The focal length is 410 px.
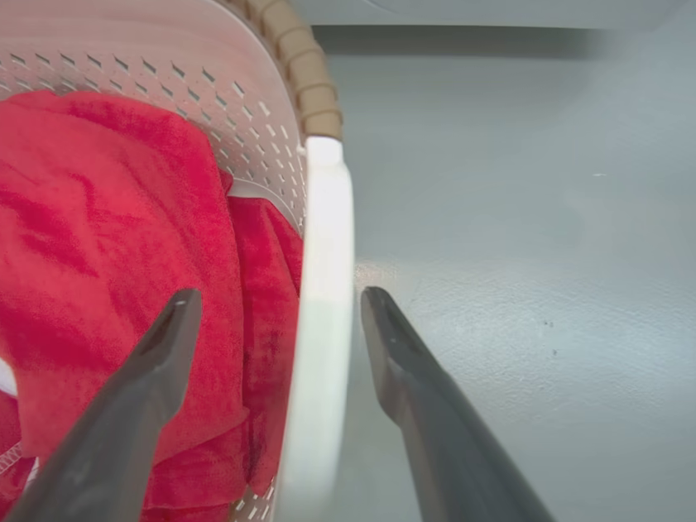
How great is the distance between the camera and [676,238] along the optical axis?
0.741 feet

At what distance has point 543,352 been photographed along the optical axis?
224mm

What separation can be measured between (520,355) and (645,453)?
2.89 inches

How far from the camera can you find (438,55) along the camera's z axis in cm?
25.8

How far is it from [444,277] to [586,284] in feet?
0.232

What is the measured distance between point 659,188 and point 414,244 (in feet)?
0.414

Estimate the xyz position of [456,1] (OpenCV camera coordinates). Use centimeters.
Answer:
(5.9, -14.5, 24.4)

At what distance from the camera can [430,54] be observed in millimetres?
259

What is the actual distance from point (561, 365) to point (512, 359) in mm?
24

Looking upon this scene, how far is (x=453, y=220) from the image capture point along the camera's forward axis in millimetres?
242

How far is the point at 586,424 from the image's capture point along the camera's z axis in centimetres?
21.4

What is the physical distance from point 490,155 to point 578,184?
0.156 feet

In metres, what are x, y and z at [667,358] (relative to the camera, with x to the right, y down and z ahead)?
(0.158, 0.049, 0.217)

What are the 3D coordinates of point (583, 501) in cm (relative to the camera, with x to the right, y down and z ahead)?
(11.6, 12.0, 20.6)

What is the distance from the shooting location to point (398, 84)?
258 millimetres

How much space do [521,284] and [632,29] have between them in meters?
0.151

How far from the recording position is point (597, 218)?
9.14 inches

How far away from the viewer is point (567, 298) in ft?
0.745
